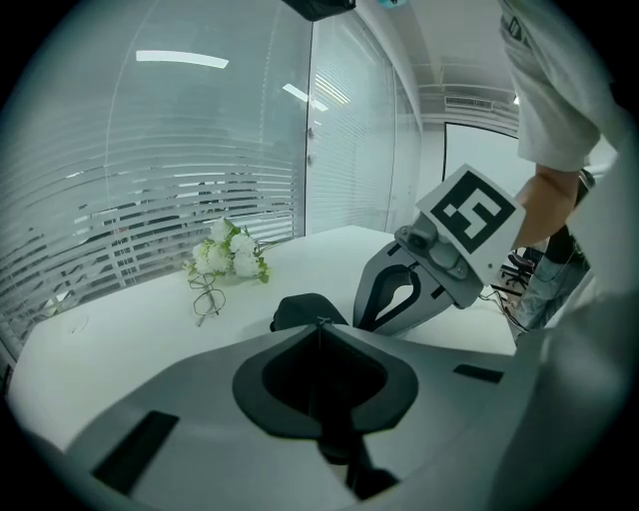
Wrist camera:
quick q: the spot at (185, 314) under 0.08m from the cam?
No

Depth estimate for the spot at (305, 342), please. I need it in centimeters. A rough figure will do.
I'd estimate 9cm.

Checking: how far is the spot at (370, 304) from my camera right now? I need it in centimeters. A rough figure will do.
Close to 16cm.

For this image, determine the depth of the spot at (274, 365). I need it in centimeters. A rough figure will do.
6cm or so.

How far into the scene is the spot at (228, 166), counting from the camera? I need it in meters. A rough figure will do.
Roughly 0.32m.

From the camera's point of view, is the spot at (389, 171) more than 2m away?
No

